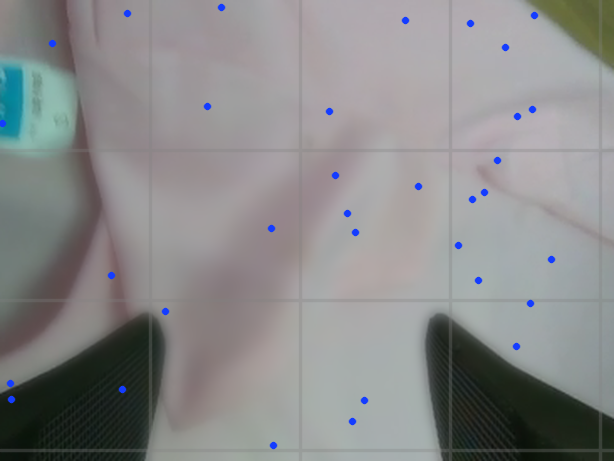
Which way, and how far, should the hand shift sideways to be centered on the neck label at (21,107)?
left 77mm
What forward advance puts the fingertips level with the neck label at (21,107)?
67mm
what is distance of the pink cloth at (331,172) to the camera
266mm
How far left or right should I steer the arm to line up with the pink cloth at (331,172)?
right 12mm
